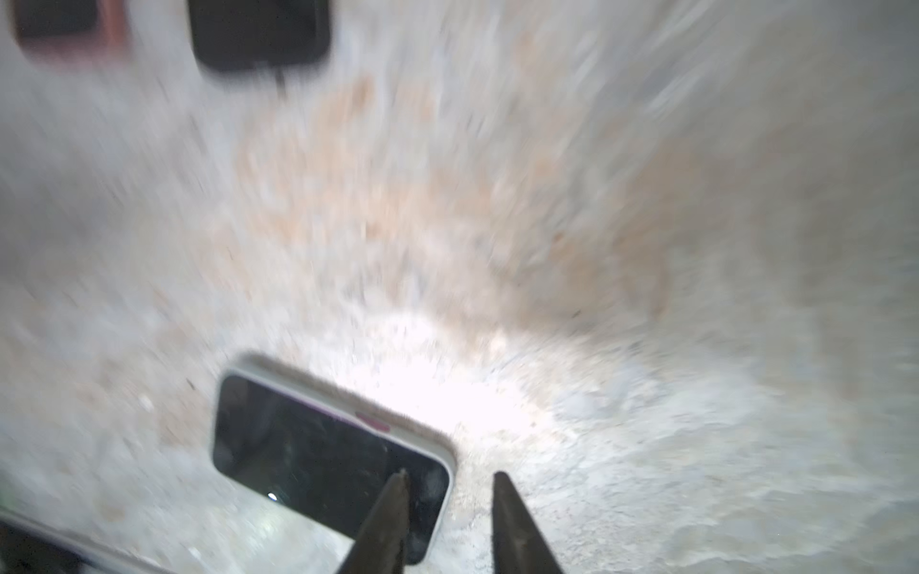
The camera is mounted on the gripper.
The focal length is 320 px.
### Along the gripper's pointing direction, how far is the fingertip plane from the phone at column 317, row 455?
Approximately 0.070 m

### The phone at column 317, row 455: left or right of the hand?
Left

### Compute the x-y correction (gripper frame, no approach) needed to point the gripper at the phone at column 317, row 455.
Left by 0.070 m, down by 0.067 m

